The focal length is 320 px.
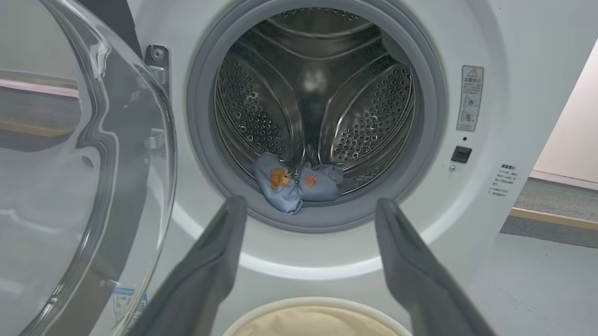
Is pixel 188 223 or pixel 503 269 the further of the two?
pixel 503 269

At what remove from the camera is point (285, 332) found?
0.52 m

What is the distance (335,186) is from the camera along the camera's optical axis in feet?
1.78

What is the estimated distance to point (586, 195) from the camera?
126.9 centimetres

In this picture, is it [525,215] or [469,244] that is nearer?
[469,244]

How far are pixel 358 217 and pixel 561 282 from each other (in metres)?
0.92

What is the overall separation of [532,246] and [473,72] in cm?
103.9

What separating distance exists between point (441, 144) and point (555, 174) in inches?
56.21

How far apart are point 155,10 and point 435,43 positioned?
0.32 metres

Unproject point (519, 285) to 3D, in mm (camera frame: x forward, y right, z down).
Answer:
(915, 663, 355)

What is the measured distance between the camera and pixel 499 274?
95.2cm

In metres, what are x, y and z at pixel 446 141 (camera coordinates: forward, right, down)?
(0.424, 0.198, -0.035)

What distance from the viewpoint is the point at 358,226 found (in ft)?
1.63

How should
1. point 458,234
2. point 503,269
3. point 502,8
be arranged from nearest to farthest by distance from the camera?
point 502,8 → point 458,234 → point 503,269

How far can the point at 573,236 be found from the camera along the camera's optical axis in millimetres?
1177

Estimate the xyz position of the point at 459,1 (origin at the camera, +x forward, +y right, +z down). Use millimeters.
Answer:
(344, 177, -184)

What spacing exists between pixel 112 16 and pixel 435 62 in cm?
33.5

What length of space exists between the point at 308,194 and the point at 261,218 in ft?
0.29

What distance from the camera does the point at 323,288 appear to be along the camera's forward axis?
1.734 ft

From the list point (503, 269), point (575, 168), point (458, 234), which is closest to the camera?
point (458, 234)

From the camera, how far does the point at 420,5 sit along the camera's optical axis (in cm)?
35.1

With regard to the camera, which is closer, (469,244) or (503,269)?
(469,244)

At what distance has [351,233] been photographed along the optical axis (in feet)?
1.66
